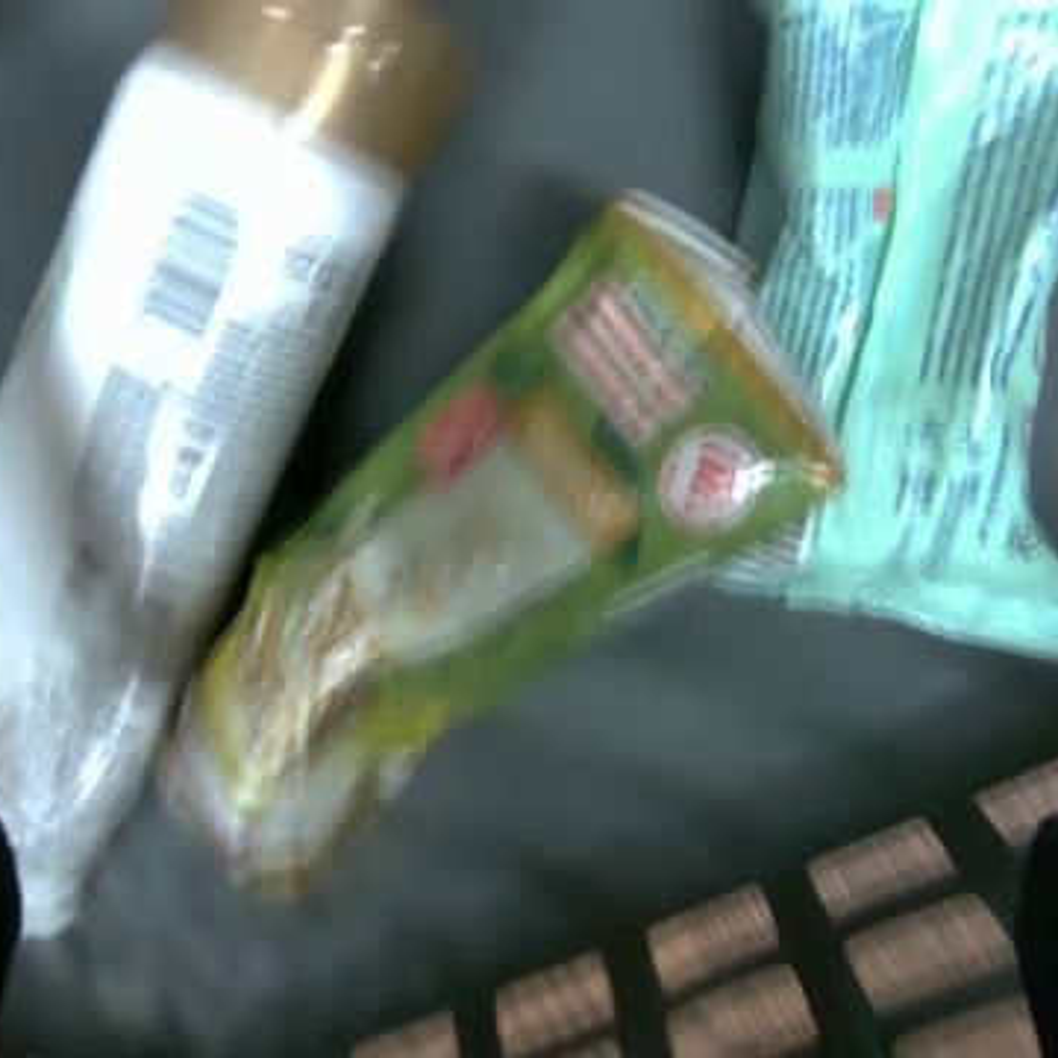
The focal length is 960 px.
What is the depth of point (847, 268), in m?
0.16
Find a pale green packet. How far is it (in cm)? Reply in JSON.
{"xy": [1047, 77], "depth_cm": 15.2}
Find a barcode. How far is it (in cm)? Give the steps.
Location: (198, 245)
Edge pixels: (170, 324), (218, 203)
Span in pixels = sqrt((218 - 170)^2 + (324 - 203)^2) = 130 px
Real span ≈ 2.0 cm
Distance from the camera = focal length * real span / span in pixels = 960 * 2.0 / 130 = 14.8 cm
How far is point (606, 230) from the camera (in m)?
0.14
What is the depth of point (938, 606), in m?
0.19
